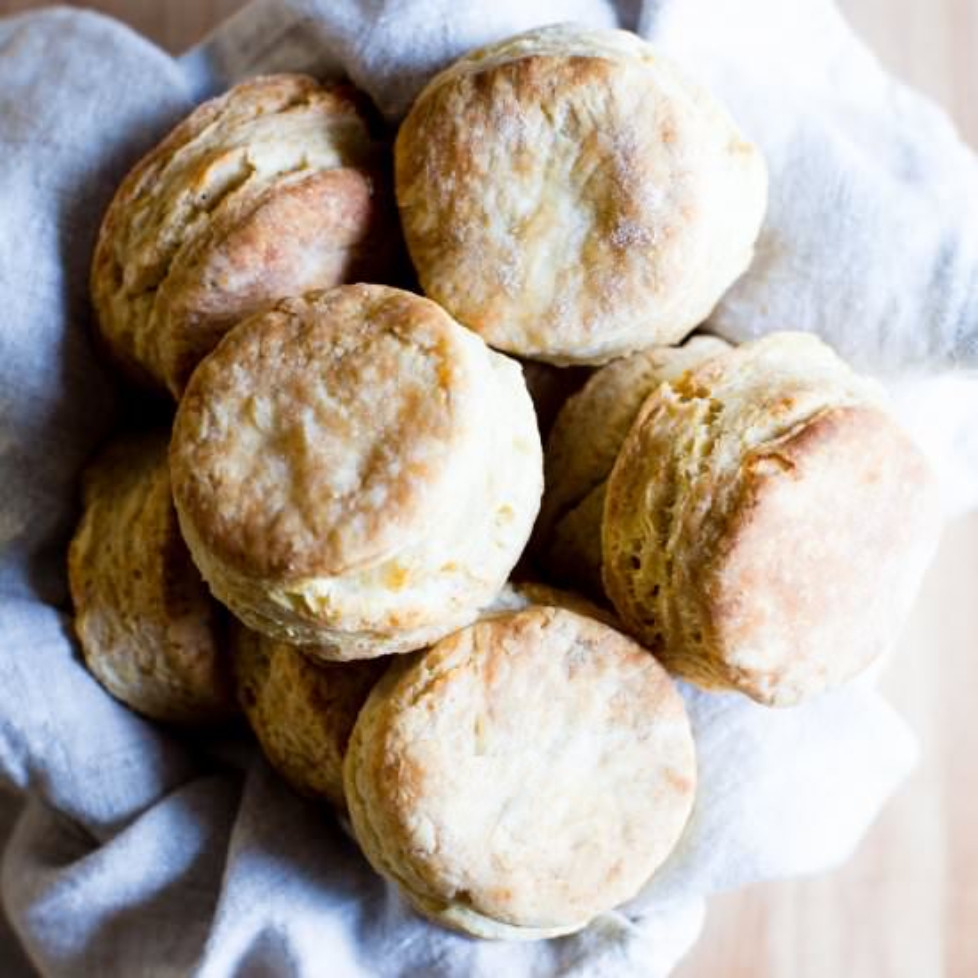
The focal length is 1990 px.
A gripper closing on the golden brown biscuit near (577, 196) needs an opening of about 6.6 centimeters.
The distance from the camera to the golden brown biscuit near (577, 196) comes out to 35.5 centimeters.
